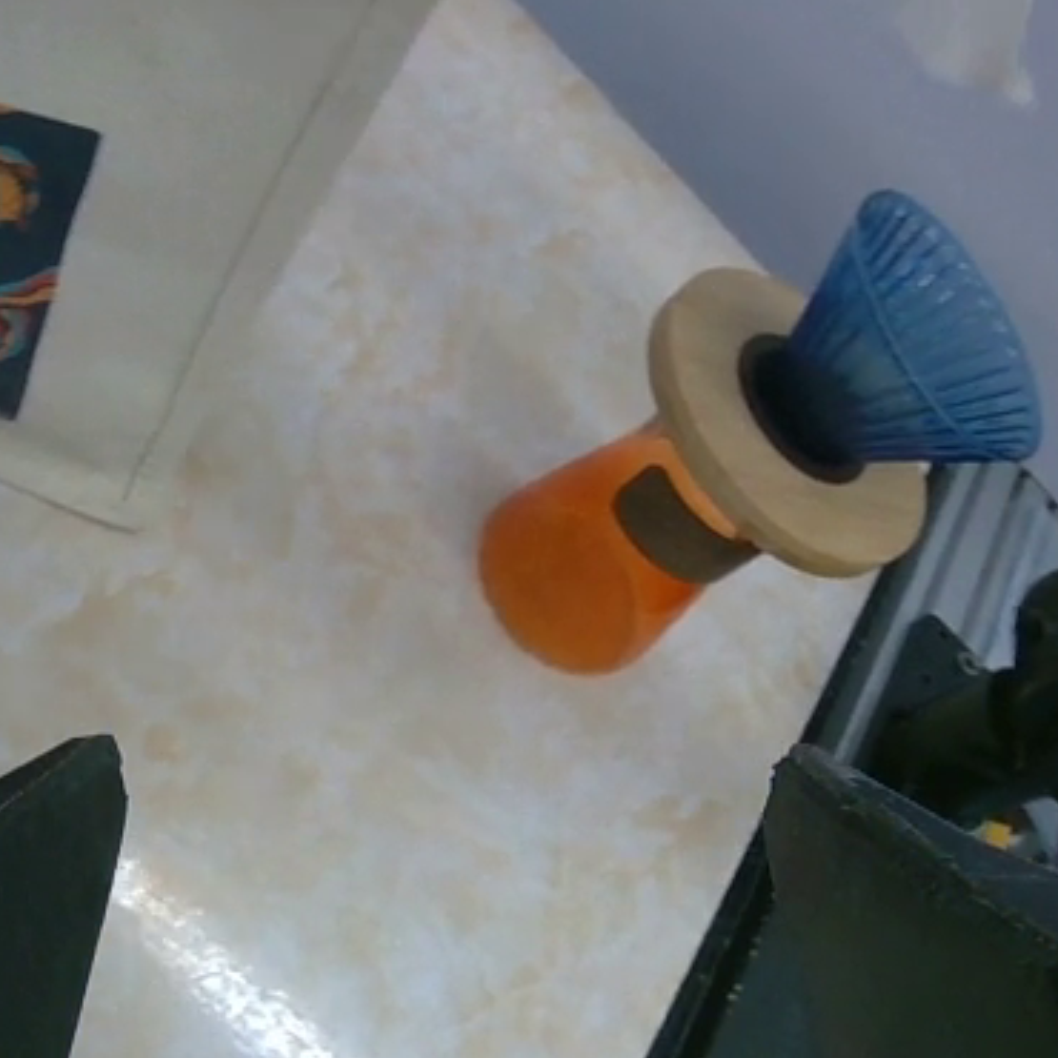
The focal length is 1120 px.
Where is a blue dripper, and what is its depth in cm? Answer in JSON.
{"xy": [902, 370], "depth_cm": 32.3}
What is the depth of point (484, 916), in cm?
40.5
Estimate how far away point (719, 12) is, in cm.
69.0
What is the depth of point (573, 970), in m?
0.415
